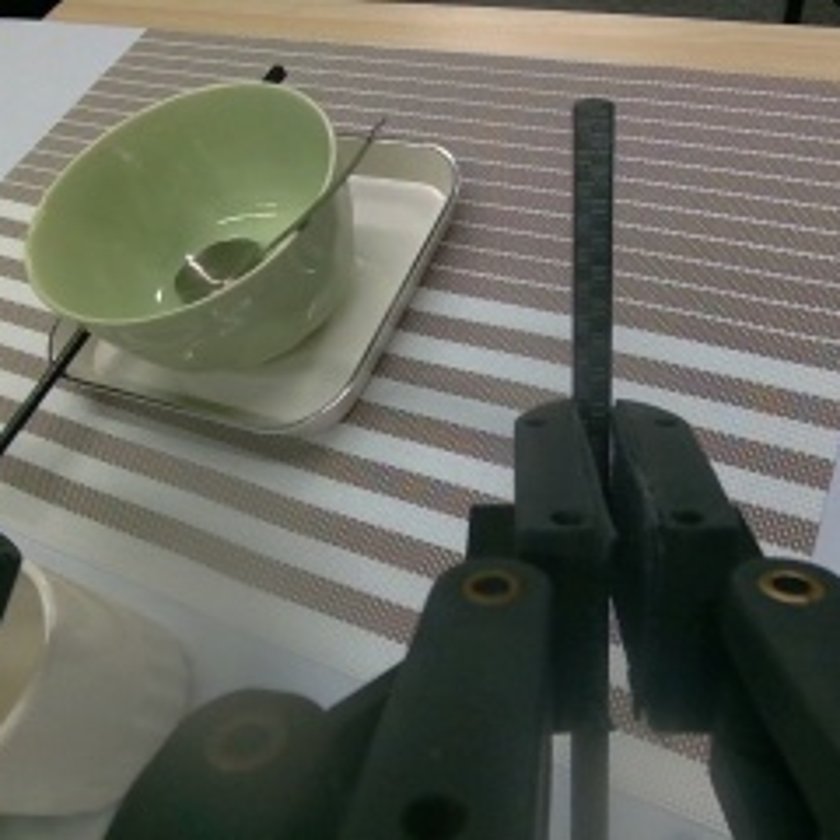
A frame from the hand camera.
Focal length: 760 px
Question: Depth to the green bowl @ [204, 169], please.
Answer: About 32.2 centimeters

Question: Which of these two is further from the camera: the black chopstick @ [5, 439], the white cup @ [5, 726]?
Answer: The black chopstick

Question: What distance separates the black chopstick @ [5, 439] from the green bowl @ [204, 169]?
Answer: About 13.4 centimeters

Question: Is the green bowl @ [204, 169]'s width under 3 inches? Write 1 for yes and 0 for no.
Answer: 0

